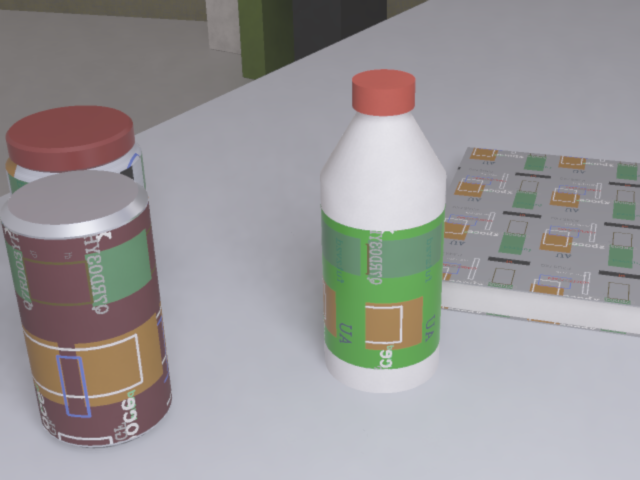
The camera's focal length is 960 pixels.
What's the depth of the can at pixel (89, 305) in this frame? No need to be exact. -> That's 423 millimetres.
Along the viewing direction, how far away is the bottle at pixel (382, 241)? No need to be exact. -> It's roughly 456 millimetres from the lens.
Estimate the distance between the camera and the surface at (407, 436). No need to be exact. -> Looks like 467 millimetres.
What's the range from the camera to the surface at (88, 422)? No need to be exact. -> I'd say 452 millimetres.
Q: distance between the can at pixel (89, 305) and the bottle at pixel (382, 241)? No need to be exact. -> approx 139 millimetres
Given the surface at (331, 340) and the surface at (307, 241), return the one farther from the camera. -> The surface at (307, 241), it's more distant.
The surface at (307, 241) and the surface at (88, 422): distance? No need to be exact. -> That's roughly 237 millimetres.
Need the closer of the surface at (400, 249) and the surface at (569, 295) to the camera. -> That's the surface at (400, 249).
